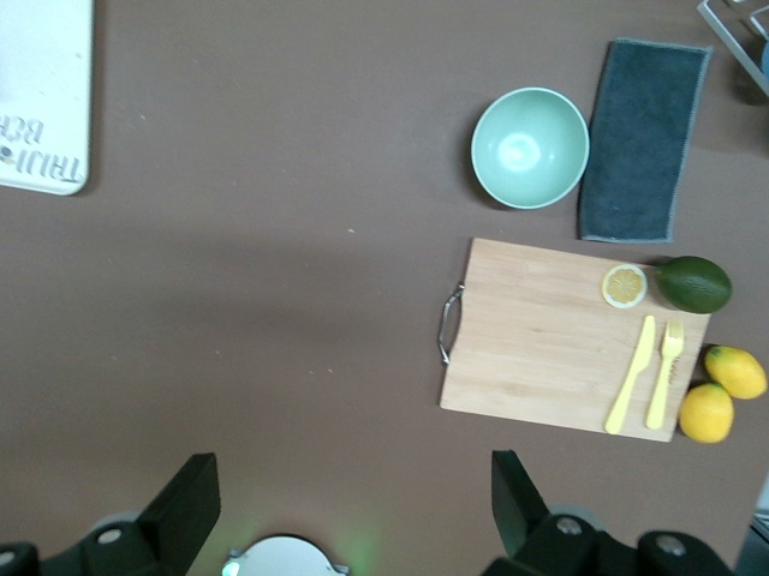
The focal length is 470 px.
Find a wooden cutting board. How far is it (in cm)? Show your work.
Location: (543, 351)
Endpoints: (459, 323), (696, 361)
Span in pixels = √((696 - 459)² + (361 - 323)²) = 240 px
Actual span ≈ 32.7 cm
Depth = focal length × actual span / span in pixels = 470 × 32.7 / 240 = 64.0 cm
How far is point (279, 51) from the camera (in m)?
0.553
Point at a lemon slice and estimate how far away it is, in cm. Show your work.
Location: (623, 288)
Endpoints: (602, 286), (647, 286)
Span in pixels = 647 - 602 = 45 px
Actual span ≈ 5.7 cm
Depth = focal length × actual span / span in pixels = 470 × 5.7 / 45 = 59.5 cm
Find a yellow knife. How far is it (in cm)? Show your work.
Location: (644, 347)
Endpoints: (611, 434), (654, 320)
Span in pixels = √((654 - 611)² + (434 - 320)²) = 122 px
Actual span ≈ 16.7 cm
Depth = focal length × actual span / span in pixels = 470 × 16.7 / 122 = 64.3 cm
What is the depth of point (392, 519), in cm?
68.4
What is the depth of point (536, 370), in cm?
62.5
